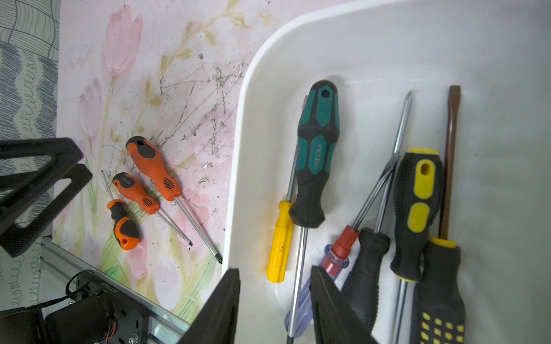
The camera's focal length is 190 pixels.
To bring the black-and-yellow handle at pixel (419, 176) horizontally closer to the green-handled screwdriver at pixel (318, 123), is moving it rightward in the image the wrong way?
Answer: Yes
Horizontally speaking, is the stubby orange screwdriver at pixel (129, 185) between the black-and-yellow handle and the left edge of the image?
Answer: Yes
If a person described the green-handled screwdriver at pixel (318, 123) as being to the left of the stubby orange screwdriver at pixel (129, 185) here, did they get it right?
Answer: No
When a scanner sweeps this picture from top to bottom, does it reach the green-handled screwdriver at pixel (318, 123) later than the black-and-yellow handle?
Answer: No
